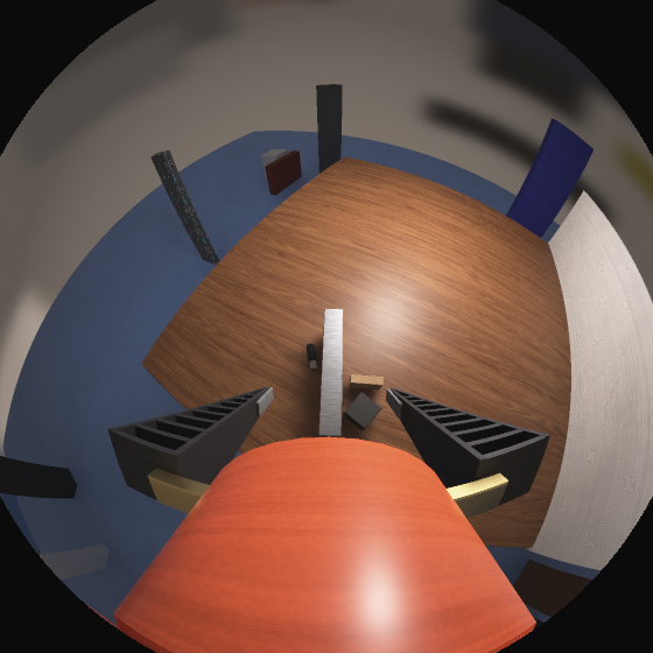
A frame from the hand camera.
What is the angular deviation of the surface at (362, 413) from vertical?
Approx. 90 deg
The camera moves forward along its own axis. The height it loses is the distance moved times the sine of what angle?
Approx. 62 deg
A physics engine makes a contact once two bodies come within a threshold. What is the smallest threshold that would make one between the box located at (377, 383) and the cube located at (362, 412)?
Approx. 0.015 meters
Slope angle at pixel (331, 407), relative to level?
Approx. 0 deg
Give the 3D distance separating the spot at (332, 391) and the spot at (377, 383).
Approx. 0.092 meters
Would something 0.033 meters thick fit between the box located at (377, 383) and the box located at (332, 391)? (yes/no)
No
